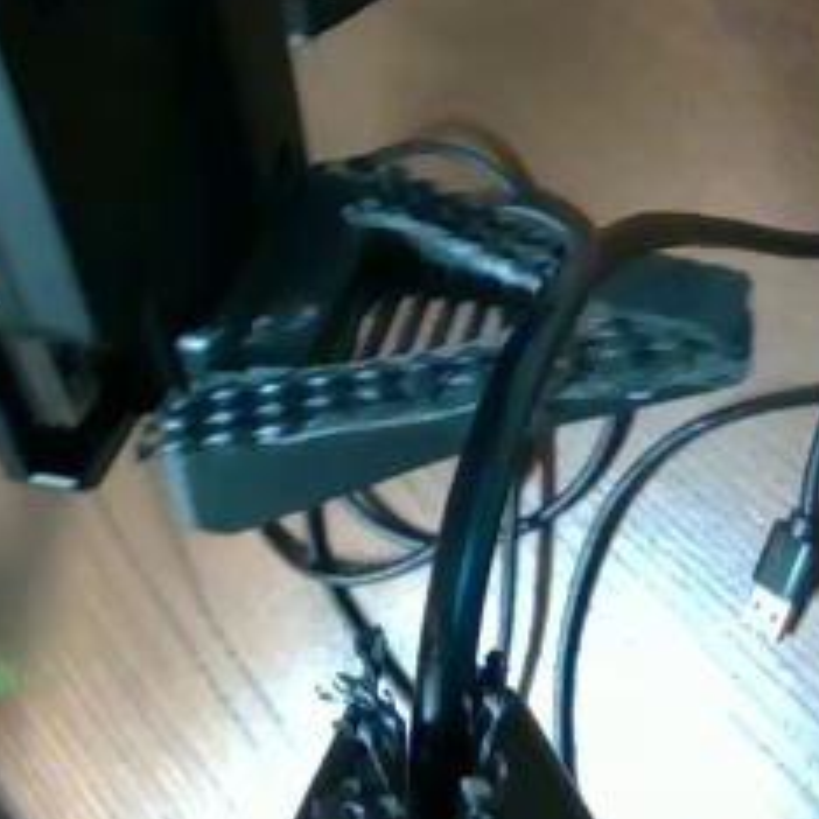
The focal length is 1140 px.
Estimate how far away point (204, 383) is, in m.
0.155
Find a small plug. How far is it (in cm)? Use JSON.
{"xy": [796, 547], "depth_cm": 29.5}
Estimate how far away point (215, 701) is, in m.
0.385
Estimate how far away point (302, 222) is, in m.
0.177
